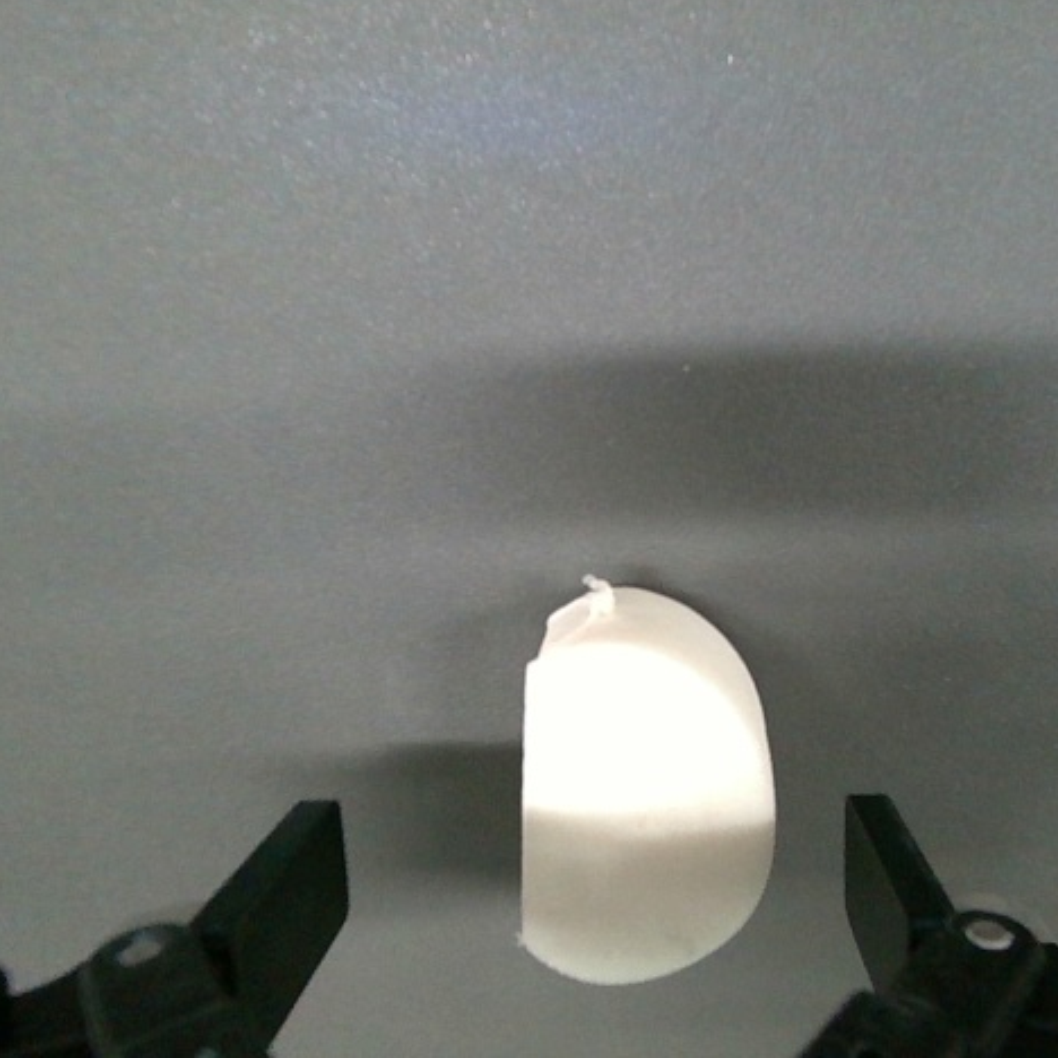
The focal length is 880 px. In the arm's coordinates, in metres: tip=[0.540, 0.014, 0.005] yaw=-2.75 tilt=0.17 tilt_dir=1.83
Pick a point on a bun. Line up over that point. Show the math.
Bun: pixel (647, 803)
Going straight down, the gripper lands at: (598, 856)
Gap right in the picture ≈ 0.011 m
Gap up in the picture ≈ 0.027 m
Picture right, in the arm's axes = (cos(yaw), sin(yaw)) = (cos(-2.75), sin(-2.75)) = (-0.924, -0.382)
Picture up, in the arm's axes = (-sin(yaw), cos(yaw)) = (0.382, -0.924)
Move = gap right * picture right + gap up * picture up = 0.011 * (-0.924, -0.382) + 0.027 * (0.382, -0.924) = (0.000, -0.029) m
New position = tip + move = (0.540, 0.014) + (0.000, -0.029) = (0.540, -0.015) m
Distance to move = sqrt(0.000^2 + (-0.029)^2) = 0.029 m
Lined up already (within 0.02 m)? 0.029 >= 0.02, so no
